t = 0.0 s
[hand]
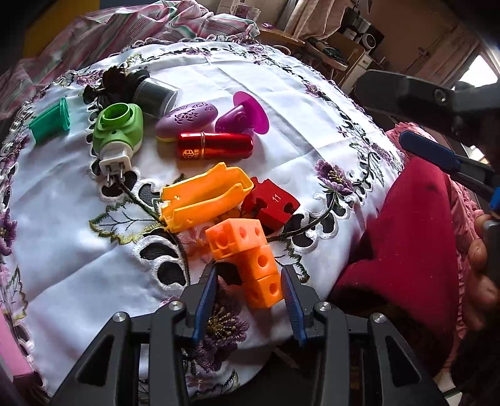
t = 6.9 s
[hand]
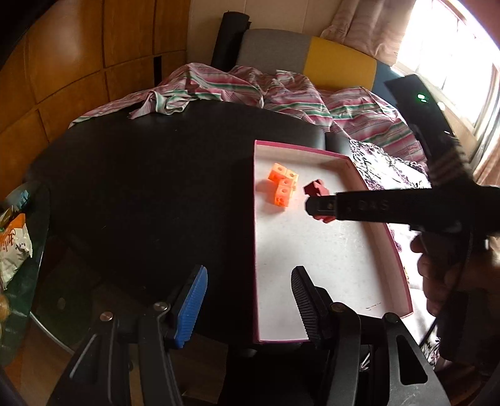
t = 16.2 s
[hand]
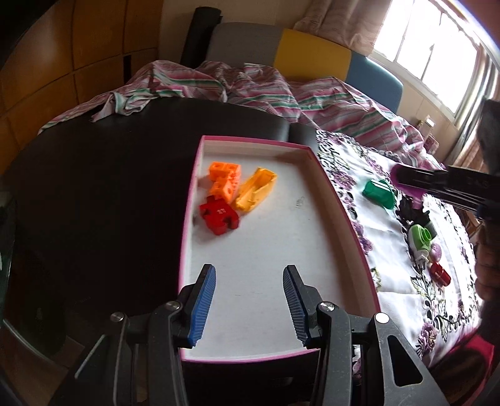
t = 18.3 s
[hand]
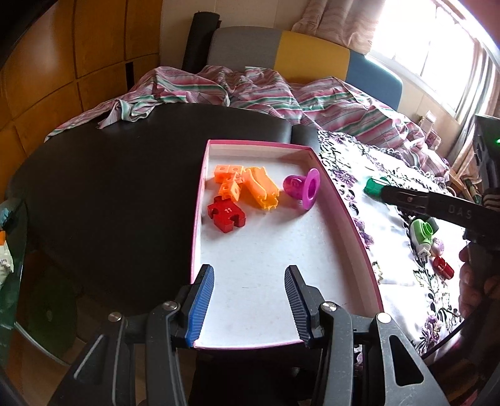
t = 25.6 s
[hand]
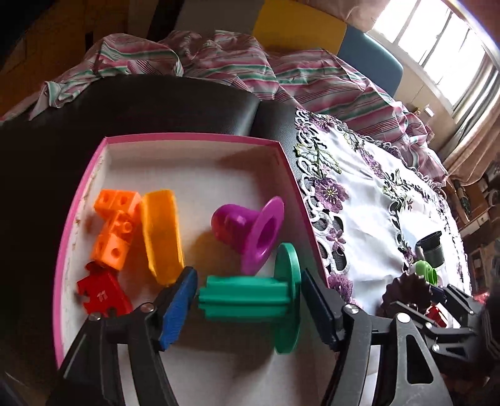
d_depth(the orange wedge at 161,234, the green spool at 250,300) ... 0.8 inches
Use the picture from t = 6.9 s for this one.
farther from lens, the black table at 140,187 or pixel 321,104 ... pixel 321,104
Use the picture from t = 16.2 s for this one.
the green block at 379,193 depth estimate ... 11.9 inches
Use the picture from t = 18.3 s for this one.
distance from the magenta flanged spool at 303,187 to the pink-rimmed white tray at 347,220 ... 2.9 inches
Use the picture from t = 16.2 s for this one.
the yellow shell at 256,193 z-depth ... 8.9 inches
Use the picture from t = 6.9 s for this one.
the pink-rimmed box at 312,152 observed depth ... 12.3 inches
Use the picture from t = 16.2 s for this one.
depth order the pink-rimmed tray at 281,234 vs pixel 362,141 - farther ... pixel 362,141
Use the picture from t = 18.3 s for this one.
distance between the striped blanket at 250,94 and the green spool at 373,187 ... 21.5 inches
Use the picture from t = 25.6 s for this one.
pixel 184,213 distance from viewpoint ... 6.1 inches
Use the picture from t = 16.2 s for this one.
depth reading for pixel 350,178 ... 13.2 inches
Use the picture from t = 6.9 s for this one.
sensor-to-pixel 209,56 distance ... 37.2 inches
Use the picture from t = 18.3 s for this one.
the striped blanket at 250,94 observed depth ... 23.7 inches
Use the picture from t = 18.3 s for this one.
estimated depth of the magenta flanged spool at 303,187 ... 9.0 inches
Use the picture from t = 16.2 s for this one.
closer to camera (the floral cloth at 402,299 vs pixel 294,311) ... pixel 294,311
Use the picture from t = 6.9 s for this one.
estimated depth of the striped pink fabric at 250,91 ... 21.3 inches
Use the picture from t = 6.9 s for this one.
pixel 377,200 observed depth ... 3.8 inches
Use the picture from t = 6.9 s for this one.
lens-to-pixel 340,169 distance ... 13.0 inches
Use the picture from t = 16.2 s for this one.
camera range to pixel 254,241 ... 8.2 inches
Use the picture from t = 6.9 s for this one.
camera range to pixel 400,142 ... 20.5 inches
